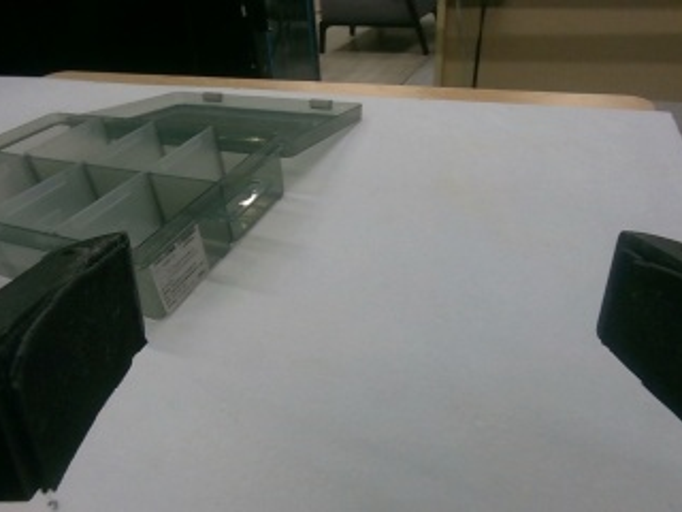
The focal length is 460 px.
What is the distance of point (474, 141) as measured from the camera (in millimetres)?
348

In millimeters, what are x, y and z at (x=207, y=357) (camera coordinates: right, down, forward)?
(-56, 43, 195)

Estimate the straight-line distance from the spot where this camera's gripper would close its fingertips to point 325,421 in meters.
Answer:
0.077

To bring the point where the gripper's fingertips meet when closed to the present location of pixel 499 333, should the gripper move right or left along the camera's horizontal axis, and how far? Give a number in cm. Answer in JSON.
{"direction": "right", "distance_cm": 5.8}

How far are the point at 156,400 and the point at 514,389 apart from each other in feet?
0.447

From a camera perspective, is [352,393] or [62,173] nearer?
[352,393]

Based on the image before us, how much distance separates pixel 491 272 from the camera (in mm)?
226

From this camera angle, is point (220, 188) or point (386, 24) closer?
point (220, 188)

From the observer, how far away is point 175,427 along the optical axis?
16.9cm

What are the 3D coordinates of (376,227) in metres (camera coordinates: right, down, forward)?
(0.020, -0.016, 0.266)

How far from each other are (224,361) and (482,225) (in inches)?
6.13

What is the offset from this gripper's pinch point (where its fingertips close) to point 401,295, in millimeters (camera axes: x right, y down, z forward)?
(21, 12, 105)

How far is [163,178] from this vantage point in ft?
0.807

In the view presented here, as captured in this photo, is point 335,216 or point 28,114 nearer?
point 335,216

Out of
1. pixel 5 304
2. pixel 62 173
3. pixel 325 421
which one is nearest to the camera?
pixel 5 304

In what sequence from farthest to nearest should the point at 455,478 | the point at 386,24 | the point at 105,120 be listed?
the point at 386,24 → the point at 105,120 → the point at 455,478

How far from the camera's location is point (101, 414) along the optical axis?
175mm

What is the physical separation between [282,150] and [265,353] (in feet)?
0.510

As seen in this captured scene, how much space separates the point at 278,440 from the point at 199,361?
0.053m

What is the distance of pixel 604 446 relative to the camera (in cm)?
15.1

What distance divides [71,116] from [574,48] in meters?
1.389

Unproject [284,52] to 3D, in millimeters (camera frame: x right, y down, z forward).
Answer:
(-216, -776, 1759)

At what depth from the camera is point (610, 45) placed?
4.192 ft

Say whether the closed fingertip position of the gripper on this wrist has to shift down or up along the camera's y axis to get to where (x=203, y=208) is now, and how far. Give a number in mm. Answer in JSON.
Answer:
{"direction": "up", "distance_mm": 29}

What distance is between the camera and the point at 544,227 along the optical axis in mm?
253

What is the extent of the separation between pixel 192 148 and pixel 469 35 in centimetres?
135.2

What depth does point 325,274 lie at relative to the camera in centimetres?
23.4
